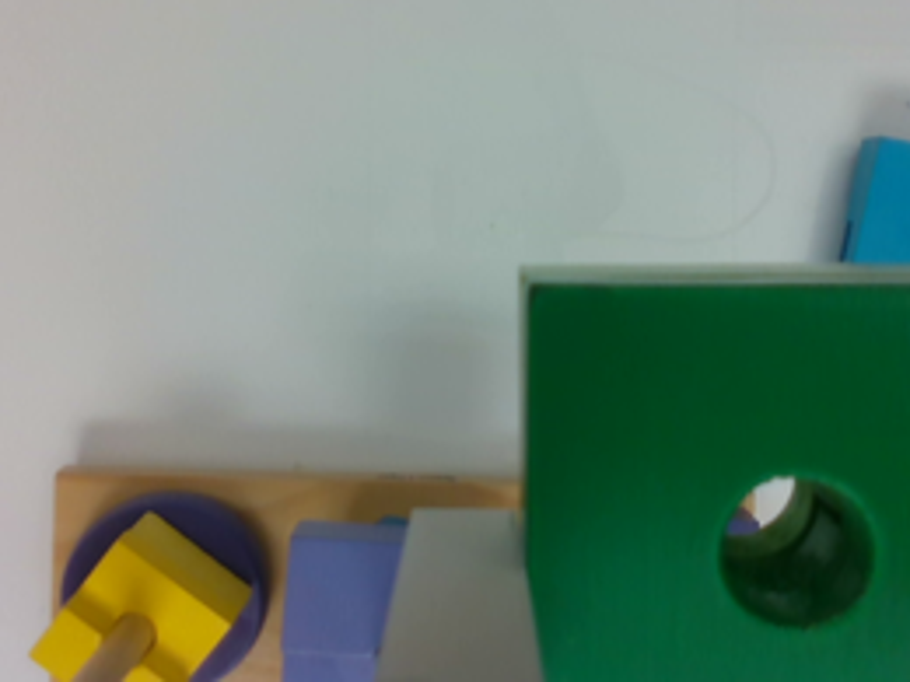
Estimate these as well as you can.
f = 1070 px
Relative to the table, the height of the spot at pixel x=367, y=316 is 0.0 centimetres.
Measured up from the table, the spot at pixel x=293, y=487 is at 1.5 centimetres.
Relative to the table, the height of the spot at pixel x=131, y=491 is 1.7 centimetres.
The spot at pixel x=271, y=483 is 1.5 centimetres above the table.
